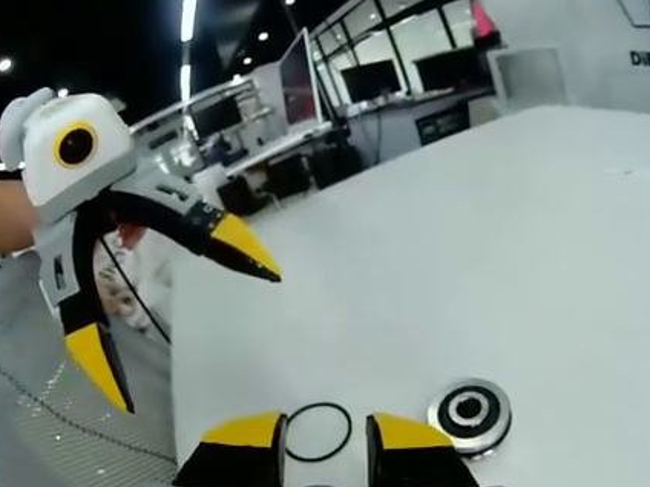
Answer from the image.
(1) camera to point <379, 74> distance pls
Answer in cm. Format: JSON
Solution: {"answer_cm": 207.6}
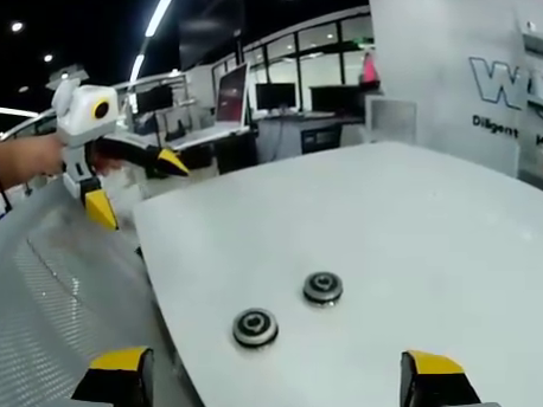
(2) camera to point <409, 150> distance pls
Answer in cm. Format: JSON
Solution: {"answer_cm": 87.0}
